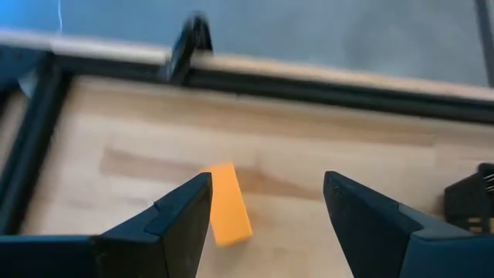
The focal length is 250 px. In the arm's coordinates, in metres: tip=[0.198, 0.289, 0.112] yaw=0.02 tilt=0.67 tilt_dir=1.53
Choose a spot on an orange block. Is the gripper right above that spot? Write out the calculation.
Orange block: at (230, 205)
Going straight down, the gripper lands at: (254, 205)
Offset right in the picture ≈ -0.021 m
Offset up in the picture ≈ -0.003 m
Picture right, in the arm's axes = (cos(yaw), sin(yaw)) = (cos(0.02), sin(0.02)) = (1.000, 0.020)
Picture up, in the arm's axes = (-sin(yaw), cos(yaw)) = (-0.020, 1.000)
Move = offset right · picture right + offset up · picture up = -0.021 · (1.000, 0.020) + (-0.003) · (-0.020, 1.000) = (-0.021, -0.003) m
Target = tip + move = (0.198, 0.289) + (-0.021, -0.003) = (0.177, 0.286) m
Length of the move = √((-0.021)² + (-0.003)²) = 0.021 m
Lined up (within 0.02 m)? 0.021 ≥ 0.02, so no
